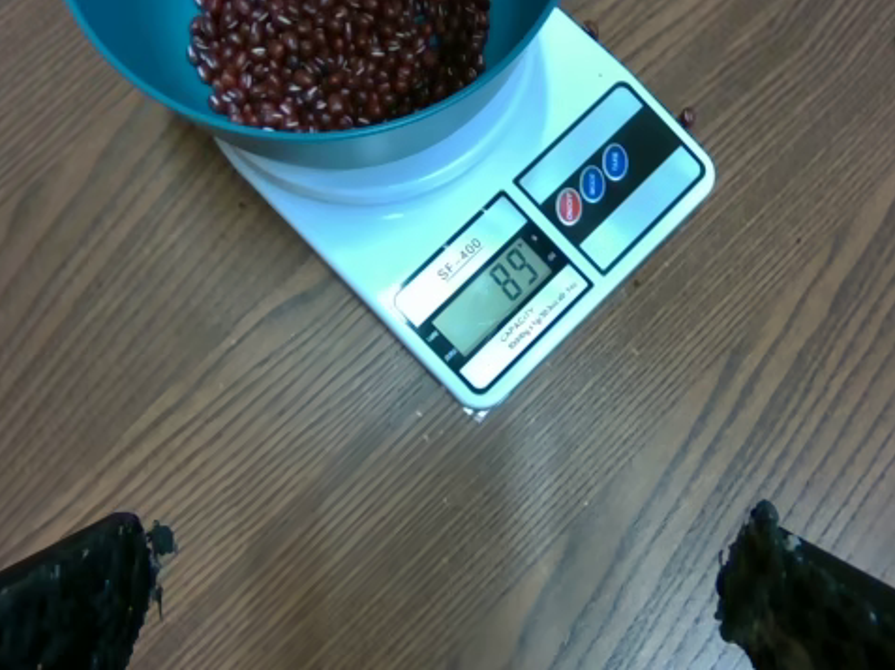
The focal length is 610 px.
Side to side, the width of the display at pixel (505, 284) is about two centimetres.
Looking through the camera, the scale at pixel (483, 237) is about twenty-five centimetres away.
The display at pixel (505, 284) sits twenty-five centimetres from the camera.
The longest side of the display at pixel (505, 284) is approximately five centimetres.
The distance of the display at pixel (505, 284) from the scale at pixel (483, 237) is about two centimetres.
